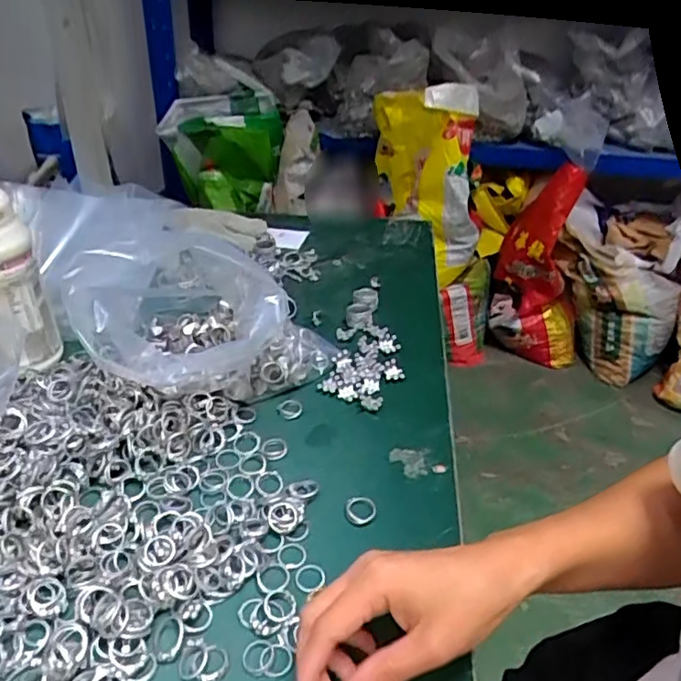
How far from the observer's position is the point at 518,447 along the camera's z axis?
1.562m

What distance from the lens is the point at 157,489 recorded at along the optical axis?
45.0 cm

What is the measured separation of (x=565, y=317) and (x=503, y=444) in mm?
495

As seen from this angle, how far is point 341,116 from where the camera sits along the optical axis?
172.8 cm

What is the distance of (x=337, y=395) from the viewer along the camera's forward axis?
1.808 ft

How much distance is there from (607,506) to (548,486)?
1.140m

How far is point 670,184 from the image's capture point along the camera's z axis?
6.543 ft

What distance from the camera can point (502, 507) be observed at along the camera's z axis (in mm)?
1377

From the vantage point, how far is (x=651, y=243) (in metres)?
1.735

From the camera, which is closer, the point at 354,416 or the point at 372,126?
the point at 354,416

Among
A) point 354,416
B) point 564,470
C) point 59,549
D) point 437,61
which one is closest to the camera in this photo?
point 59,549

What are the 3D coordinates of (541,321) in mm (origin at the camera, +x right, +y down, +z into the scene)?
(599, -56, 1798)

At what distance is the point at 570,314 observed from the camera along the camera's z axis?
181.9 centimetres

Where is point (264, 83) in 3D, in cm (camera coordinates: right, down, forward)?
(-22.0, -73.9, 173.6)

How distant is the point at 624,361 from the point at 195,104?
4.715 ft

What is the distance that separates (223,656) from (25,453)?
8.43 inches

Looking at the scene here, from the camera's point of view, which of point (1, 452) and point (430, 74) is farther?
point (430, 74)

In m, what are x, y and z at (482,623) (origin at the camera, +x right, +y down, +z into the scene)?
(0.073, 0.146, 0.310)

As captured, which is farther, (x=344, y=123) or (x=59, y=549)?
(x=344, y=123)

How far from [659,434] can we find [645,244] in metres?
0.546

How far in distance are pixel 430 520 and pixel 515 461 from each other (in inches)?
44.98

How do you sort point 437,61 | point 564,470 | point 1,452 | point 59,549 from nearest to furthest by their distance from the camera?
point 59,549, point 1,452, point 564,470, point 437,61

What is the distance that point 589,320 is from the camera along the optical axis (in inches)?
71.04
